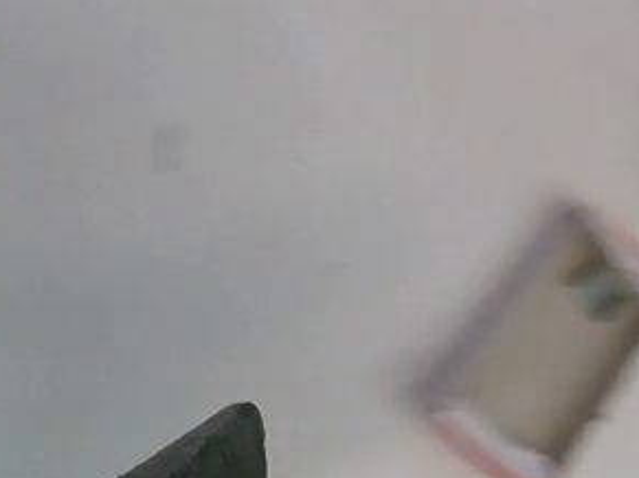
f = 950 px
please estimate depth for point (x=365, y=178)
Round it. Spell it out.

Twenty-six centimetres

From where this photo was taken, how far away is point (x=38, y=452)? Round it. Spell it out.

Twenty-two centimetres

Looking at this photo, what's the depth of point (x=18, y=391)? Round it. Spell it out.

Twenty-two centimetres

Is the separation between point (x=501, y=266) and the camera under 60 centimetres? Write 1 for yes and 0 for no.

1

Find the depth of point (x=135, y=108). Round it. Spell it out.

Twenty-five centimetres

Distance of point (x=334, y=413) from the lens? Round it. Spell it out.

Twenty-four centimetres

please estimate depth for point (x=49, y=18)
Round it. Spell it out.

Twenty-five centimetres

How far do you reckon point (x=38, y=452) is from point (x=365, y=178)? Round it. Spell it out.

Ten centimetres

